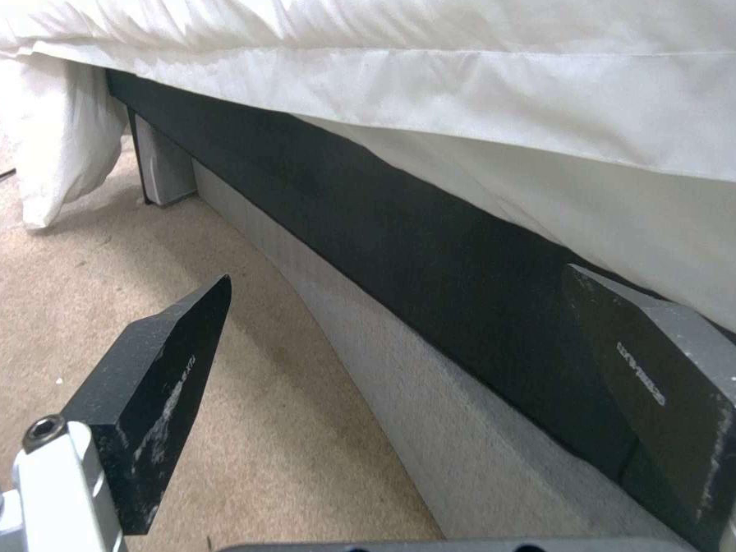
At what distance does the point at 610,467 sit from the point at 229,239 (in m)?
0.747

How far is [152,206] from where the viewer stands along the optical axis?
0.910 metres

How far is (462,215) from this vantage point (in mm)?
322

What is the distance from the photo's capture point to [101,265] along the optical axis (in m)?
0.753

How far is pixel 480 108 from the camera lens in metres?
0.225

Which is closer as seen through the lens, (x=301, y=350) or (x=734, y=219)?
(x=734, y=219)

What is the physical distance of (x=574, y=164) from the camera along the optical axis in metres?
0.222

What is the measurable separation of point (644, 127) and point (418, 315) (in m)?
0.243

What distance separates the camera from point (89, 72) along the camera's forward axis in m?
0.767

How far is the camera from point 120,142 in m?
0.867

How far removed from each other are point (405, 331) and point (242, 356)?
0.315 meters

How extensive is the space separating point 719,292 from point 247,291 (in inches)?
26.35

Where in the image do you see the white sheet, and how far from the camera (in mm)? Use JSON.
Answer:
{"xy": [462, 86], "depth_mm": 228}

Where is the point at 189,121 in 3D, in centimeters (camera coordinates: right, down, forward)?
(-27.9, -18.2, 61.4)

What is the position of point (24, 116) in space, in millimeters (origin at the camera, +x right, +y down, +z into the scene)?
(-654, -228, 741)

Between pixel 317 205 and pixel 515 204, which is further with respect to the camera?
pixel 317 205

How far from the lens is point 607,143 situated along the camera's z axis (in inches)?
7.25
